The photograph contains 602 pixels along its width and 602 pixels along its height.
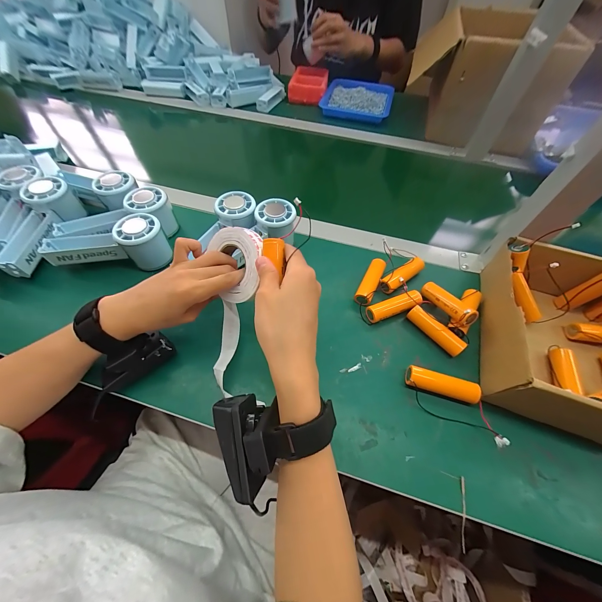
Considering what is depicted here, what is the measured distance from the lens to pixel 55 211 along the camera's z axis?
0.374 meters

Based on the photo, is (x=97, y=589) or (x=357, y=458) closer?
(x=97, y=589)

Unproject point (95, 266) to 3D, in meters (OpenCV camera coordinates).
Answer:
(-0.292, -0.048, 0.363)

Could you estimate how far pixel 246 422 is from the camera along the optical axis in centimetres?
19.3

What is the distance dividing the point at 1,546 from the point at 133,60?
0.966m

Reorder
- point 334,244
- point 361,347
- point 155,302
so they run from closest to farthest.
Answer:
point 155,302, point 361,347, point 334,244

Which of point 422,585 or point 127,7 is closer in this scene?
point 422,585

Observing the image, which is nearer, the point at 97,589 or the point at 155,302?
the point at 97,589

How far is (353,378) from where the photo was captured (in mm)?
294

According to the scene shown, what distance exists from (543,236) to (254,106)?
0.692 metres

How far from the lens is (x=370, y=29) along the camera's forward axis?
0.770 m

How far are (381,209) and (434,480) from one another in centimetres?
83.3

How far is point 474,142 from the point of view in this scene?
54.4 cm

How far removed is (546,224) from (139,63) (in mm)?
961

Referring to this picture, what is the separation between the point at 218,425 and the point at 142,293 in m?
0.148

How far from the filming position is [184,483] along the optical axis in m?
0.343

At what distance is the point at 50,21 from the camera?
0.685 metres

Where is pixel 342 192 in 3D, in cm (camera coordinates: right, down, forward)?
(17.5, -46.1, 109.1)

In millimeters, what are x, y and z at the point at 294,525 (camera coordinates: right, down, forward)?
(-5, 172, 196)

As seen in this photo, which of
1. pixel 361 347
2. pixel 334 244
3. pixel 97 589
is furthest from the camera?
pixel 334 244

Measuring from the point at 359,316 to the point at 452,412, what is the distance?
146mm

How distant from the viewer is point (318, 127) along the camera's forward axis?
61.4cm

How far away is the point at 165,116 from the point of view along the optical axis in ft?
2.460
